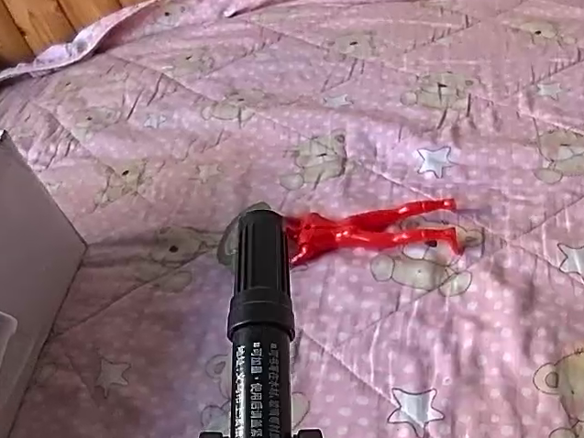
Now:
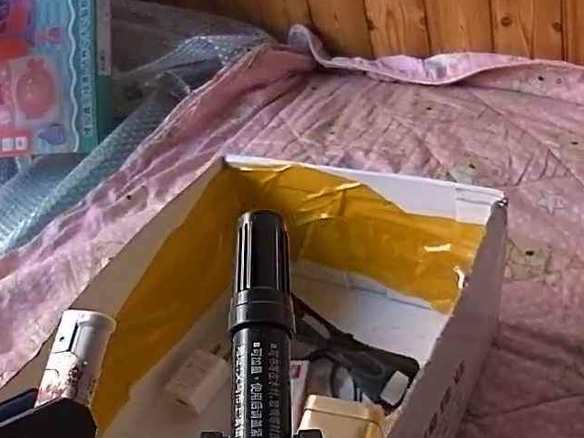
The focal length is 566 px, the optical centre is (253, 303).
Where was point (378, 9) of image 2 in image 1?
[21, 14]
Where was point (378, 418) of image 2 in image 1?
out of view
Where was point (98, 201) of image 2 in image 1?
out of view
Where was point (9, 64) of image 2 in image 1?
out of view
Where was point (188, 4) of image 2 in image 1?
out of view
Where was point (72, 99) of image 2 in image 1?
out of view
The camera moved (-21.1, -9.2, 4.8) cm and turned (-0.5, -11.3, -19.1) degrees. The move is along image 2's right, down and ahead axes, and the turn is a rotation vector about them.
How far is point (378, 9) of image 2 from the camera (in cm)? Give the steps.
Same point in image 1: (21, 14)
Lens distortion: too large to triangulate
Estimated depth ≈ 68.4 cm
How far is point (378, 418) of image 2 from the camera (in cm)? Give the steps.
Same point in image 1: out of view, so can't triangulate
Estimated depth ≈ 31.7 cm
